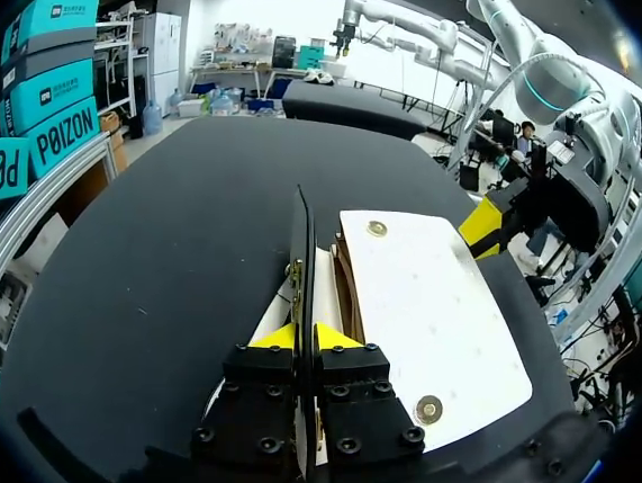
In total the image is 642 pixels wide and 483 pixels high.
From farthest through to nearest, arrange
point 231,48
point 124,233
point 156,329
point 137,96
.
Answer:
point 231,48 > point 137,96 > point 124,233 > point 156,329

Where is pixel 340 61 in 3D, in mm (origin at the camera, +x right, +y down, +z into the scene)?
(427, -3453, 3617)

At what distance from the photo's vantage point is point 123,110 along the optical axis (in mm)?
2107

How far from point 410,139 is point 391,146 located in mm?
598

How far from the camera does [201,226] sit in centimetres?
24.3

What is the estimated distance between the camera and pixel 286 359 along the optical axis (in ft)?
0.264

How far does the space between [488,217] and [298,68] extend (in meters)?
4.771

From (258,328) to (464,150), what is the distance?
2.190 meters

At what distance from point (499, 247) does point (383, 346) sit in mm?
161

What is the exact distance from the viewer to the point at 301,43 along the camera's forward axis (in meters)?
3.396

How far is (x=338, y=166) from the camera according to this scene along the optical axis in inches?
16.21

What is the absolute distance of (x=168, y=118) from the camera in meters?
3.036

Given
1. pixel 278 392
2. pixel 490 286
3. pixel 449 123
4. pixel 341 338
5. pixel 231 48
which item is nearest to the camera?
pixel 278 392

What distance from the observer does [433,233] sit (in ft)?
0.683

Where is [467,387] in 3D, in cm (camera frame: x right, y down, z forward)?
(8.9, 8.7, 10.3)

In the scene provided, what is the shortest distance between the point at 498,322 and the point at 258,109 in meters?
4.292

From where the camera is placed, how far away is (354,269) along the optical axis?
162 millimetres

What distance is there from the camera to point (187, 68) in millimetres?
3111

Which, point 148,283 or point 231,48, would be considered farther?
point 231,48

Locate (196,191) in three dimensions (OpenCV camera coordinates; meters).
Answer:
(-0.171, -0.069, 0.291)

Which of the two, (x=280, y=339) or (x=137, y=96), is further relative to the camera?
(x=137, y=96)

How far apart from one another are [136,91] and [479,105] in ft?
14.011

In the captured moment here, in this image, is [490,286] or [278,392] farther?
[490,286]
